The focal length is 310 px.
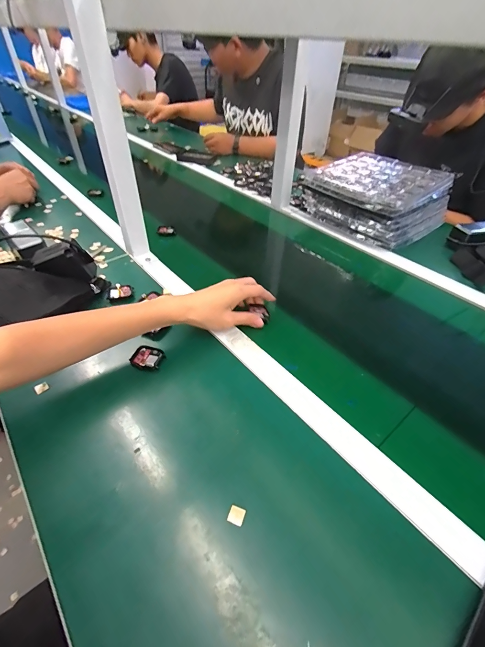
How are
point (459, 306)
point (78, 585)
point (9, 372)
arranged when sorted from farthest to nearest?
point (459, 306) > point (9, 372) > point (78, 585)

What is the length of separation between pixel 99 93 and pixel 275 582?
66.9 cm

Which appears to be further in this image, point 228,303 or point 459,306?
point 459,306

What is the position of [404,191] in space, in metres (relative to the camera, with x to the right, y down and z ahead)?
(0.395, -0.321, 0.757)

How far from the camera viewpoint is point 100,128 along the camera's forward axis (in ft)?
1.69

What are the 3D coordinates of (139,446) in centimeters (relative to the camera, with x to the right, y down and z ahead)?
(-12.4, 14.8, 37.3)

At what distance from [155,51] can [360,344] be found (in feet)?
6.73

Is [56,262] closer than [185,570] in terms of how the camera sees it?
No

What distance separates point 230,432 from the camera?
38.9 cm

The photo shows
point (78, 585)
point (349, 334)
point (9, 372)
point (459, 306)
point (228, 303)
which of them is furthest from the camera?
point (349, 334)

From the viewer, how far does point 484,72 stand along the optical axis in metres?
0.76

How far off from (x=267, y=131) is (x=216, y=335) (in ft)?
3.65

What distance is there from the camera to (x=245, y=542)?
12.04 inches

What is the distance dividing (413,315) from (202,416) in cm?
66.5

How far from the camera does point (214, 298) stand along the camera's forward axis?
0.47 metres

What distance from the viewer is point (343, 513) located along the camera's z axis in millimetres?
330

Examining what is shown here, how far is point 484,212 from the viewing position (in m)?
0.96

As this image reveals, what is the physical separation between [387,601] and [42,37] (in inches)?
103.50

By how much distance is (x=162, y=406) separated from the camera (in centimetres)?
42.1

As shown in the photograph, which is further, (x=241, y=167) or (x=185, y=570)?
(x=241, y=167)

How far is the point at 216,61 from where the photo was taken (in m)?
1.14

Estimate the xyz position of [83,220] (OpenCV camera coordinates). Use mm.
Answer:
(-423, -273, 826)

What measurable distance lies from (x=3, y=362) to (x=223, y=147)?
1225 millimetres
